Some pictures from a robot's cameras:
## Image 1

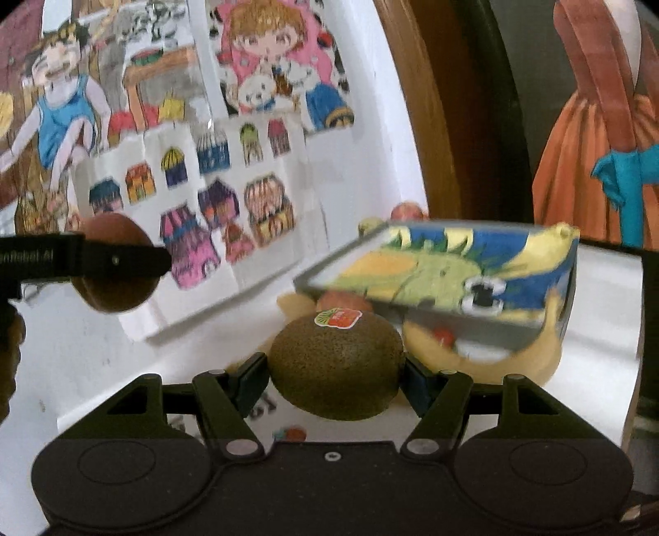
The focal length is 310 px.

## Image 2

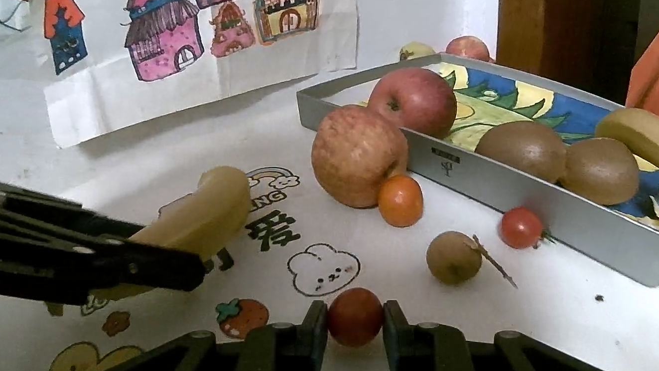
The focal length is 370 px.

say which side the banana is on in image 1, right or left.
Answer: right
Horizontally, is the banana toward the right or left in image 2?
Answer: left
